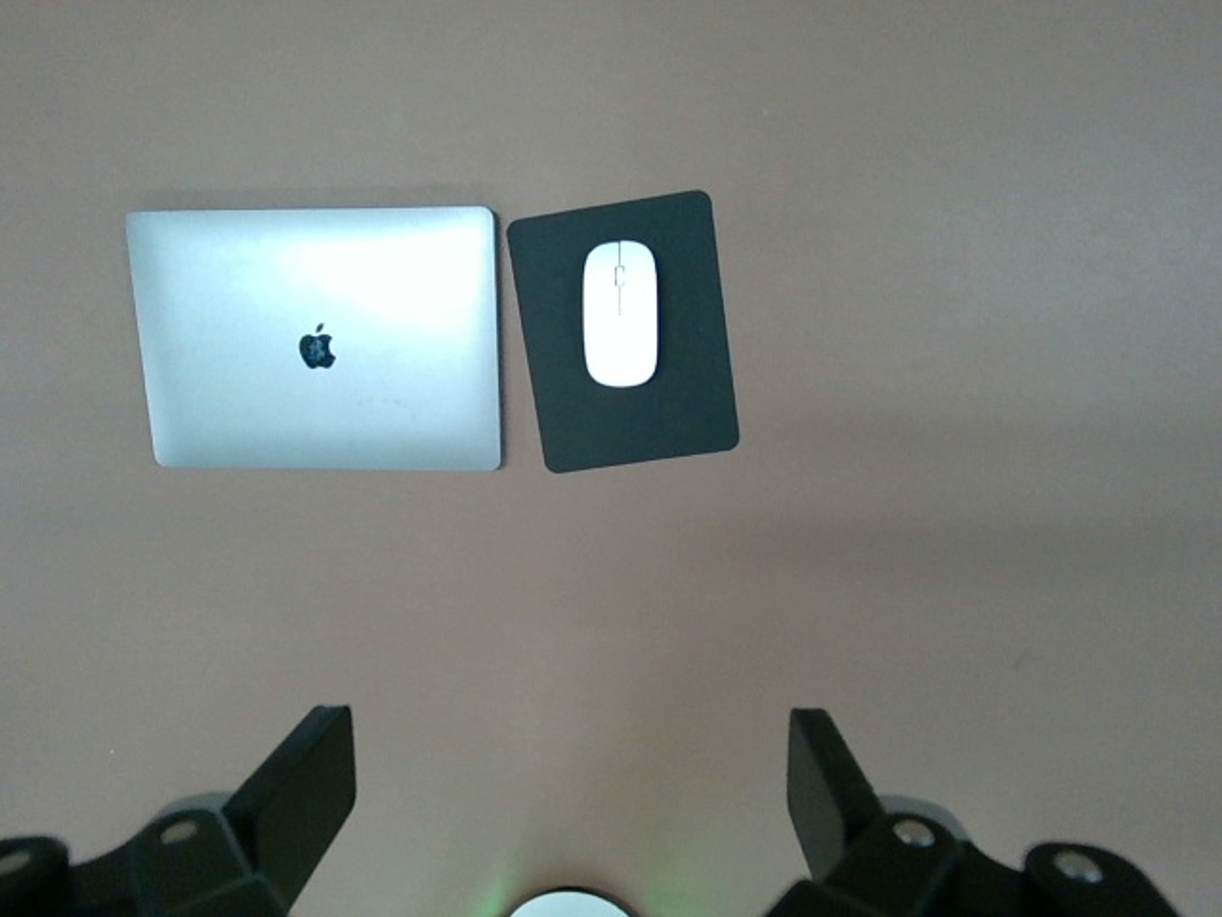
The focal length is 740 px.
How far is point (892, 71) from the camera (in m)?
0.56
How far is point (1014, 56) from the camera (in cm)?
55.0
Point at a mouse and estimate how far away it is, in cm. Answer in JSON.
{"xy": [621, 272], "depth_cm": 58.3}
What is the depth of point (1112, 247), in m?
0.57
